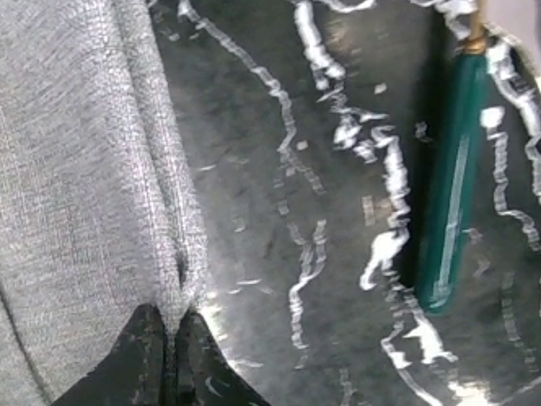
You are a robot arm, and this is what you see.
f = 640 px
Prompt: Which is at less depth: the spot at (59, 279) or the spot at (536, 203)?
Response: The spot at (59, 279).

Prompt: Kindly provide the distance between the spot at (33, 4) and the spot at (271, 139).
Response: ~81mm.

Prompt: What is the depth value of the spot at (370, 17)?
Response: ~208mm.

